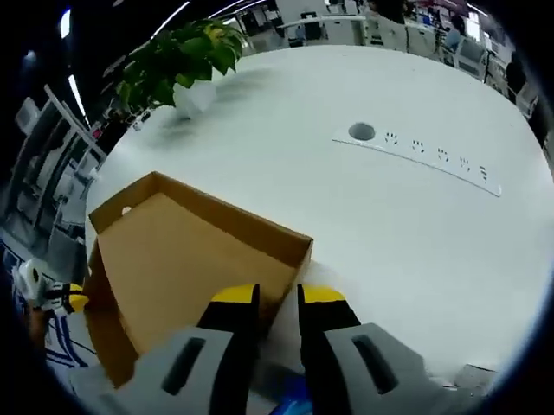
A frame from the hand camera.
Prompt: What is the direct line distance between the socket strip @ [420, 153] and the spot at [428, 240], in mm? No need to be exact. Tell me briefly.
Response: Just about 122 mm.

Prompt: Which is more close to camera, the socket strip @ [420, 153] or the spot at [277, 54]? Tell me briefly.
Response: The socket strip @ [420, 153], by the look of it.

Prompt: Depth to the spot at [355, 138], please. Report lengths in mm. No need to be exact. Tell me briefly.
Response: It's about 227 mm away.

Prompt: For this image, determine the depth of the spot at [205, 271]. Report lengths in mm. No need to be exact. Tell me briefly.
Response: Somewhere near 162 mm.

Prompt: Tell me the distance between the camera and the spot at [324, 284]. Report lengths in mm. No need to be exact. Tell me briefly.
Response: 156 mm or so.

